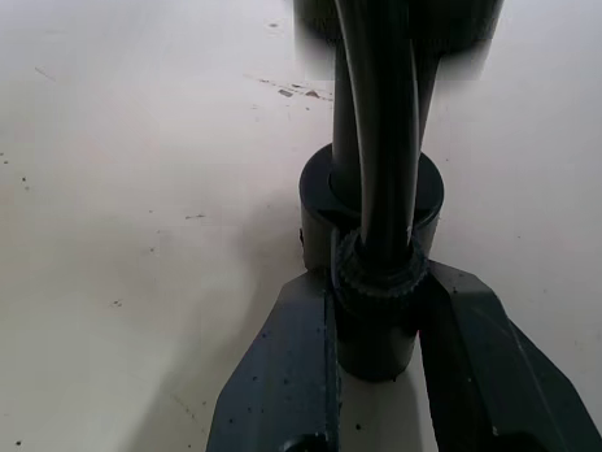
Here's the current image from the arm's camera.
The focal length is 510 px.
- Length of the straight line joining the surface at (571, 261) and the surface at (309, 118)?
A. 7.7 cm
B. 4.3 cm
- A.
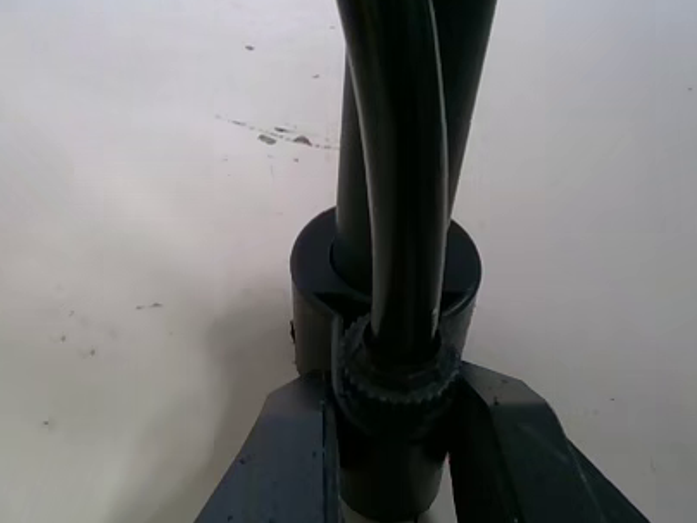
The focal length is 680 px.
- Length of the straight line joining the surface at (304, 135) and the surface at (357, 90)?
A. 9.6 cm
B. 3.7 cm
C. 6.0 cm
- A.
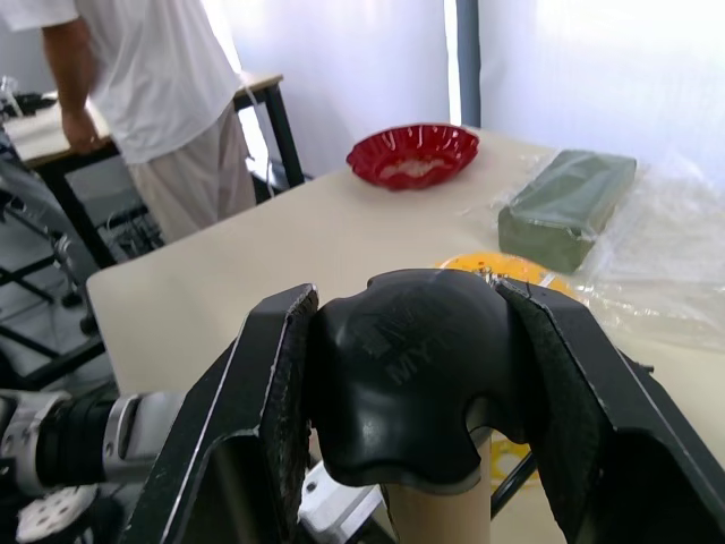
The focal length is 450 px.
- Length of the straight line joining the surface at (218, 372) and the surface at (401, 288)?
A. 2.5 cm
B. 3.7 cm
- B.
